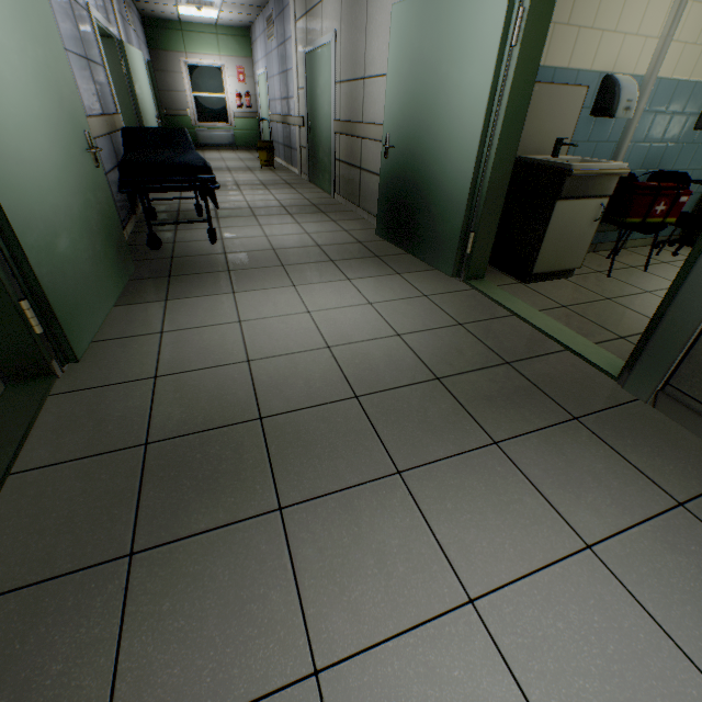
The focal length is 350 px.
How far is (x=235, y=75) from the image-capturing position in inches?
446

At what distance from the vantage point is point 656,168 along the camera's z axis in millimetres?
3738

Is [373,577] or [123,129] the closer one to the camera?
[373,577]

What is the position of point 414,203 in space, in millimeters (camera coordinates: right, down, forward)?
(620, -1450, 3449)

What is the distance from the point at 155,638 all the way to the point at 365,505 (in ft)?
2.44

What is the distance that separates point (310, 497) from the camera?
4.50 feet

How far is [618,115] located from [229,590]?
4.24 meters

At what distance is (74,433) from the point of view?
1597 mm

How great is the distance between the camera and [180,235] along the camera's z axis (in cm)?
409

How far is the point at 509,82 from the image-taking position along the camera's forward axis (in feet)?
7.82

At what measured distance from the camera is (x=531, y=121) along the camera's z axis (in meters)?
2.95

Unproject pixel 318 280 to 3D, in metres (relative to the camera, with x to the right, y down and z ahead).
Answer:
(-0.29, -0.63, 3.14)

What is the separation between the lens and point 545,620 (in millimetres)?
1061

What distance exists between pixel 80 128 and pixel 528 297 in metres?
3.54

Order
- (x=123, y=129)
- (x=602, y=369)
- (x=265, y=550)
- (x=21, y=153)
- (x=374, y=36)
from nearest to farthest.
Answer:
1. (x=265, y=550)
2. (x=21, y=153)
3. (x=602, y=369)
4. (x=374, y=36)
5. (x=123, y=129)

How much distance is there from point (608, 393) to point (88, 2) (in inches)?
254

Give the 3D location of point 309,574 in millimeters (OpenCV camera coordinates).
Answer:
(-134, 728, 1145)

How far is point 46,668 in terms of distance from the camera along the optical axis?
934 millimetres

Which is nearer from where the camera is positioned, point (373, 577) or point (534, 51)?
point (373, 577)

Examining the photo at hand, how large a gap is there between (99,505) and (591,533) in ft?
6.01

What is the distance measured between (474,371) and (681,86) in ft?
12.2

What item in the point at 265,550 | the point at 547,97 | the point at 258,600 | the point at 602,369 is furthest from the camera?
the point at 547,97

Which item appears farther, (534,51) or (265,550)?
(534,51)
